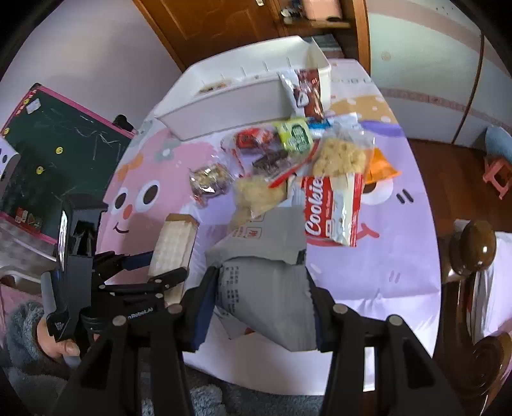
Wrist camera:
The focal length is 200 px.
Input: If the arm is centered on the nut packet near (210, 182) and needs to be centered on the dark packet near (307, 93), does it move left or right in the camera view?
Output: right
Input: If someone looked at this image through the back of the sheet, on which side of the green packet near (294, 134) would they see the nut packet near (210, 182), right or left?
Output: right
